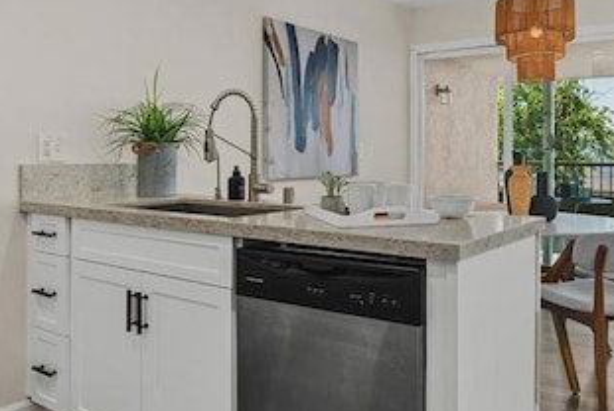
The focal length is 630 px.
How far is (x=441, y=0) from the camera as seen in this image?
5.00m

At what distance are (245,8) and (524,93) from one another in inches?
96.7

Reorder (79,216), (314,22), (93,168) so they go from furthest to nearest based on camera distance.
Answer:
(314,22), (93,168), (79,216)

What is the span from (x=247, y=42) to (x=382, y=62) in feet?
5.33

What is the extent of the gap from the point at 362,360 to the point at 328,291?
0.61 ft

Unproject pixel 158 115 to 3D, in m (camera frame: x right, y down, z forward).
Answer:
(-0.66, -0.41, 2.88)

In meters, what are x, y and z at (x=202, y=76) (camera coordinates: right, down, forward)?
(-0.56, -0.71, 3.42)

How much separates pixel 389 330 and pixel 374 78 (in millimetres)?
3650

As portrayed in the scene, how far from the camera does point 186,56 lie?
3.31 m

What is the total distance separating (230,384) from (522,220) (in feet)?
3.19

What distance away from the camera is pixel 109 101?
2926 millimetres

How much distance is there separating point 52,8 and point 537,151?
142 inches

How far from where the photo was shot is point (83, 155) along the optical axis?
9.33ft

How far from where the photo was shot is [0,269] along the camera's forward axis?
262 centimetres

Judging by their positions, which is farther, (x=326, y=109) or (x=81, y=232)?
(x=326, y=109)

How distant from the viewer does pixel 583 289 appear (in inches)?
108

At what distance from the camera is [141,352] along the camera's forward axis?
2.17 metres

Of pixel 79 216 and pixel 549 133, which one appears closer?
pixel 79 216

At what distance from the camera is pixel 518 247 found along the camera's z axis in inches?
69.2

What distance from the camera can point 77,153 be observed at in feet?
9.25

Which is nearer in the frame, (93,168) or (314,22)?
(93,168)

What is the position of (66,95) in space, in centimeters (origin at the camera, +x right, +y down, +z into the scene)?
(-102, -48, 276)

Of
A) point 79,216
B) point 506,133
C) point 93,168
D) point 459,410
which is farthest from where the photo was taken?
point 506,133
